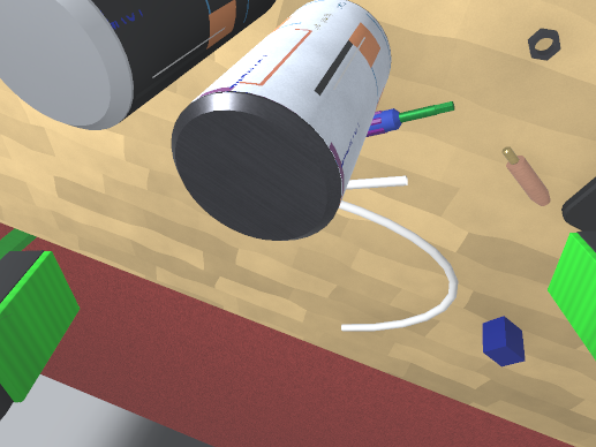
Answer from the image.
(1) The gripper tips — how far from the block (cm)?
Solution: About 28.9 centimetres.
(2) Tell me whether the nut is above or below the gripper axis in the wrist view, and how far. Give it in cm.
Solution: Up 1.6 centimetres.
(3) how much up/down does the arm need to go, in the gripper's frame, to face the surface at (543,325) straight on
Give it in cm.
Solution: Down 20.6 centimetres.
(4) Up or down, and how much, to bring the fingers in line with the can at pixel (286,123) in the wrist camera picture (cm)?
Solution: Up 1.4 centimetres.
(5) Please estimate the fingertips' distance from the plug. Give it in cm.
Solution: About 19.1 centimetres.
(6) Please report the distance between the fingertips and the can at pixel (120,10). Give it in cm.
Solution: About 9.2 centimetres.
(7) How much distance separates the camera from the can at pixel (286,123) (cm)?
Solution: About 12.3 centimetres.
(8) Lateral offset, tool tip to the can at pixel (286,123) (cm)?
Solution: Left 0.8 centimetres.
